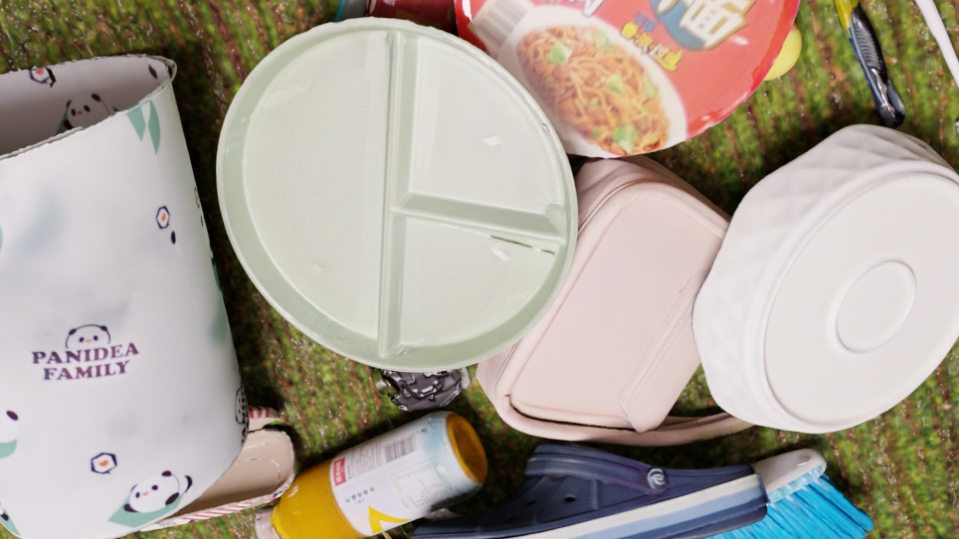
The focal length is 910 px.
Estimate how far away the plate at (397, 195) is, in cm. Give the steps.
Endpoints: (217, 197), (577, 197)
Physical size ≈ 22.1 cm
Apparent size = 577 - 217 = 360 px
Distance from the camera = focal length · physical size / apparent size = 910 · 22.1 / 360 = 55.9 cm
